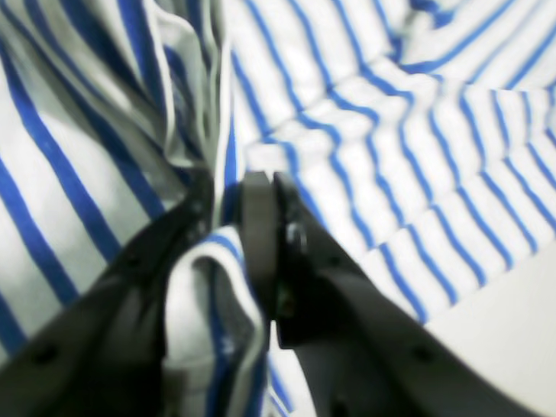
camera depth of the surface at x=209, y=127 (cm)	12
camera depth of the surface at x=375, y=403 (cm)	6
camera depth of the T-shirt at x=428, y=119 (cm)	19
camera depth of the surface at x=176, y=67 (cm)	12
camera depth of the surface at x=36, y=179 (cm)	14
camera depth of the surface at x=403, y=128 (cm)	18
